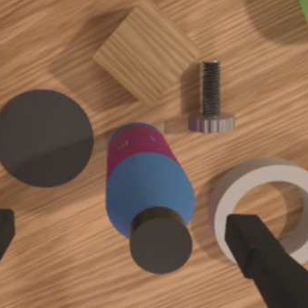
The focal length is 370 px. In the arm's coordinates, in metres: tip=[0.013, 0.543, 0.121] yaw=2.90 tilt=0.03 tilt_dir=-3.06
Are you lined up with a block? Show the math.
Block: at (147, 52)
Spot straight below the gripper: (114, 114)
Error right in the picture ≈ 0.023 m
Error up in the picture ≈ 0.054 m
Picture right, in the arm's axes = (cos(yaw), sin(yaw)) = (cos(2.90), sin(2.90)) = (-0.971, 0.239)
Picture up, in the arm's axes = (-sin(yaw), cos(yaw)) = (-0.239, -0.971)
Move = error right · picture right + error up · picture up = 0.023 · (-0.971, 0.239) + 0.054 · (-0.239, -0.971) = (-0.035, -0.047) m
Goal = tip + move = (0.013, 0.543) + (-0.035, -0.047) = (-0.022, 0.496) m
Length of the move = √((-0.035)² + (-0.047)²) = 0.059 m
Lined up (within 0.02 m)? 0.059 ≥ 0.02, so no
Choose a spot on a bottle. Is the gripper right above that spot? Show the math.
Bottle: at (149, 198)
Spot straight below the gripper: (114, 114)
Error right in the picture ≈ 0.018 m
Error up in the picture ≈ -0.020 m
Picture right, in the arm's axes = (cos(yaw), sin(yaw)) = (cos(2.90), sin(2.90)) = (-0.971, 0.239)
Picture up, in the arm's axes = (-sin(yaw), cos(yaw)) = (-0.239, -0.971)
Move = error right · picture right + error up · picture up = 0.018 · (-0.971, 0.239) + (-0.020) · (-0.239, -0.971) = (-0.013, 0.024) m
Goal = tip + move = (0.013, 0.543) + (-0.013, 0.024) = (0.000, 0.567) m
Length of the move = √((-0.013)² + 0.024²) = 0.027 m
Lined up (within 0.02 m)? 0.027 ≥ 0.02, so no
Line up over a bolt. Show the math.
Bolt: at (211, 104)
Spot straight below the gripper: (114, 114)
Error right in the picture ≈ 0.079 m
Error up in the picture ≈ 0.012 m
Picture right, in the arm's axes = (cos(yaw), sin(yaw)) = (cos(2.90), sin(2.90)) = (-0.971, 0.239)
Picture up, in the arm's axes = (-sin(yaw), cos(yaw)) = (-0.239, -0.971)
Move = error right · picture right + error up · picture up = 0.079 · (-0.971, 0.239) + 0.012 · (-0.239, -0.971) = (-0.080, 0.007) m
Goal = tip + move = (0.013, 0.543) + (-0.080, 0.007) = (-0.067, 0.550) m
Length of the move = √((-0.080)² + 0.007²) = 0.080 m
Already lined up (within 0.02 m)? 0.080 ≥ 0.02, so no
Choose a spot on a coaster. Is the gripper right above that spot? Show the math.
Coaster: at (43, 138)
Spot straight below the gripper: (114, 114)
Error right in the picture ≈ -0.065 m
Error up in the picture ≈ -0.022 m
Picture right, in the arm's axes = (cos(yaw), sin(yaw)) = (cos(2.90), sin(2.90)) = (-0.971, 0.239)
Picture up, in the arm's axes = (-sin(yaw), cos(yaw)) = (-0.239, -0.971)
Move = error right · picture right + error up · picture up = -0.065 · (-0.971, 0.239) + (-0.022) · (-0.239, -0.971) = (0.068, 0.006) m
Goal = tip + move = (0.013, 0.543) + (0.068, 0.006) = (0.081, 0.549) m
Length of the move = √(0.068² + 0.006²) = 0.068 m
Lined up (within 0.02 m)? 0.068 ≥ 0.02, so no
